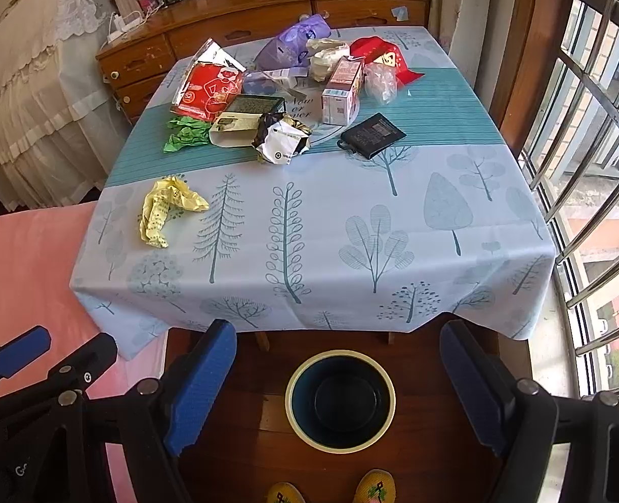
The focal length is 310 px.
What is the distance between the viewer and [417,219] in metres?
0.335

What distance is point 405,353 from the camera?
88.1 cm

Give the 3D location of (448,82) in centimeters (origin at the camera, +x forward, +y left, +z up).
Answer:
(46.0, -24.4, 30.3)

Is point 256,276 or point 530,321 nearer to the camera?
point 256,276

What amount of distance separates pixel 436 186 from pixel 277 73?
337 mm

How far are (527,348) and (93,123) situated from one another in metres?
1.674

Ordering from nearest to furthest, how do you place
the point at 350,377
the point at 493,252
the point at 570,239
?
the point at 493,252 → the point at 570,239 → the point at 350,377

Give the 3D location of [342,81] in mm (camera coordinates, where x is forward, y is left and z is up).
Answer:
(407, -45, 248)

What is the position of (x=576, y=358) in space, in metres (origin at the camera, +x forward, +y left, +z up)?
(0.474, -0.584, -0.253)

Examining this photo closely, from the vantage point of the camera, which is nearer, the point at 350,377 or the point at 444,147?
the point at 444,147

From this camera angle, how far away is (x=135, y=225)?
40.6cm

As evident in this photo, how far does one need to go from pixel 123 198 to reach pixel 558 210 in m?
0.937

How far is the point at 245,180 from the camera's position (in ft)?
1.333

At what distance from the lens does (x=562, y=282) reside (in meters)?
0.561

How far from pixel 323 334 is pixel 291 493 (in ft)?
1.694

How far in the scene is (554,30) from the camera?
1.303 ft

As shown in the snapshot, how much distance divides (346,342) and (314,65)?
769 mm

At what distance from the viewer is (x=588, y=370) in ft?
1.470

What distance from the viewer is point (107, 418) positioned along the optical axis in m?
0.073

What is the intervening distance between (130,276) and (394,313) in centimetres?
35.4

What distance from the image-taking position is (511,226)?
12.17 inches

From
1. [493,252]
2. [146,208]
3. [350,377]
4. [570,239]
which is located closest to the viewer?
[493,252]

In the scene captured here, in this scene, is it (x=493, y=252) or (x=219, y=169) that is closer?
(x=493, y=252)
